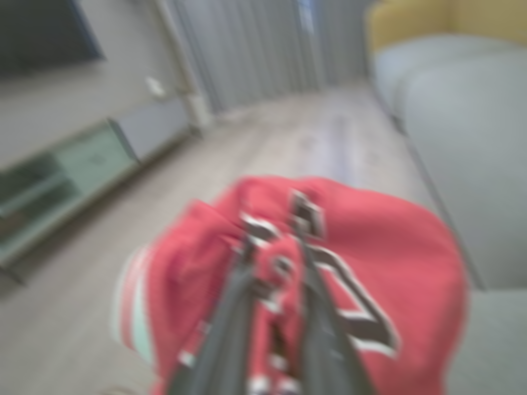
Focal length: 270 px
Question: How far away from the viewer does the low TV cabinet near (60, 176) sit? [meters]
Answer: 1.50 metres

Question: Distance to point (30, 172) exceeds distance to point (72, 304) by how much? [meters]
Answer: 0.53 metres

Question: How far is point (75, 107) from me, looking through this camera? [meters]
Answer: 1.96 metres

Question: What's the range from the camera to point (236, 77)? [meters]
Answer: 3.41 metres

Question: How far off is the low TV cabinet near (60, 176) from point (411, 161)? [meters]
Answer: 1.82 metres

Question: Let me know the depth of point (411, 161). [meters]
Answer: 1.20 metres

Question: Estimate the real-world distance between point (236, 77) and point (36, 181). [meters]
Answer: 2.53 metres

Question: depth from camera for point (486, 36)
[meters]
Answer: 1.48 metres

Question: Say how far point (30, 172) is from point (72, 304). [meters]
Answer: 0.98 metres

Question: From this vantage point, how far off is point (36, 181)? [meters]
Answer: 1.54 metres

